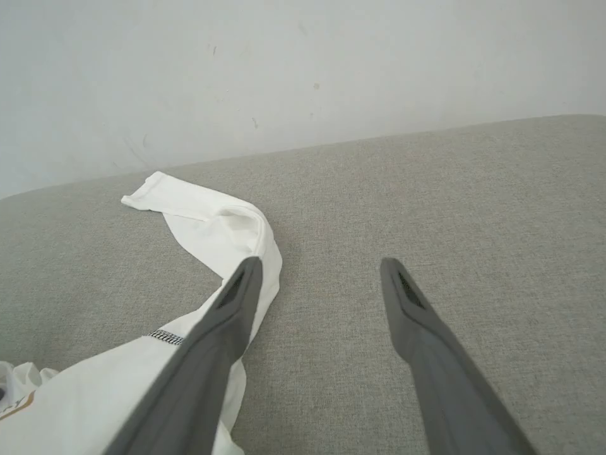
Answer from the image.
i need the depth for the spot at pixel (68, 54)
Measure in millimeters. The estimated depth of the spot at pixel (68, 54) from the camera is 526 millimeters.
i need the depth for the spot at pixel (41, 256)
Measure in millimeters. The distance between the lens and the spot at pixel (41, 256) is 351 millimeters.
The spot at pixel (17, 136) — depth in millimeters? The spot at pixel (17, 136) appears at a camera distance of 645 millimeters.
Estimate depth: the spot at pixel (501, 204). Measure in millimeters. The spot at pixel (501, 204) is at a depth of 277 millimeters.
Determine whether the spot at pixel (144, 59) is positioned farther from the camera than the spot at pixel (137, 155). no
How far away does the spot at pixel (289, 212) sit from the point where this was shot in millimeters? The depth at the spot at pixel (289, 212) is 324 millimeters.
